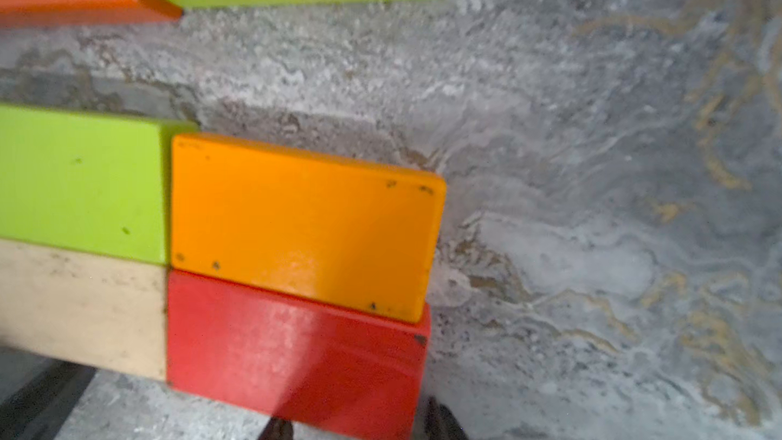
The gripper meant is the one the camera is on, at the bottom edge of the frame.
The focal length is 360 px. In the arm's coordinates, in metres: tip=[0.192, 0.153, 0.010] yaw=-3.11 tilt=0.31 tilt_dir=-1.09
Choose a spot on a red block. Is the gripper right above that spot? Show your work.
Red block: pixel (312, 362)
Spot straight below the gripper: (367, 417)
Gap right in the image ≈ -0.010 m
Gap up in the image ≈ 0.023 m
Image right, in the arm's axes = (cos(yaw), sin(yaw)) = (cos(-3.11), sin(-3.11)) = (-1.000, -0.032)
Image up, in the arm's axes = (-sin(yaw), cos(yaw)) = (0.032, -1.000)
Move = gap right · image right + gap up · image up = -0.010 · (-1.000, -0.032) + 0.023 · (0.032, -1.000) = (0.011, -0.023) m
Goal = tip + move = (0.192, 0.153) + (0.011, -0.023) = (0.203, 0.130) m
Length of the move = √(0.011² + (-0.023)²) = 0.025 m
Lined up (within 0.02 m)? 0.025 ≥ 0.02, so no
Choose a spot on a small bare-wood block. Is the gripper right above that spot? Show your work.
Small bare-wood block: pixel (73, 306)
Spot straight below the gripper: (367, 417)
Gap right in the image ≈ -0.069 m
Gap up in the image ≈ 0.032 m
Image right, in the arm's axes = (cos(yaw), sin(yaw)) = (cos(-3.11), sin(-3.11)) = (-1.000, -0.032)
Image up, in the arm's axes = (-sin(yaw), cos(yaw)) = (0.032, -1.000)
Move = gap right · image right + gap up · image up = -0.069 · (-1.000, -0.032) + 0.032 · (0.032, -1.000) = (0.070, -0.030) m
Goal = tip + move = (0.192, 0.153) + (0.070, -0.030) = (0.262, 0.123) m
Length of the move = √(0.070² + (-0.030)²) = 0.076 m
Lined up (within 0.02 m)? 0.076 ≥ 0.02, so no
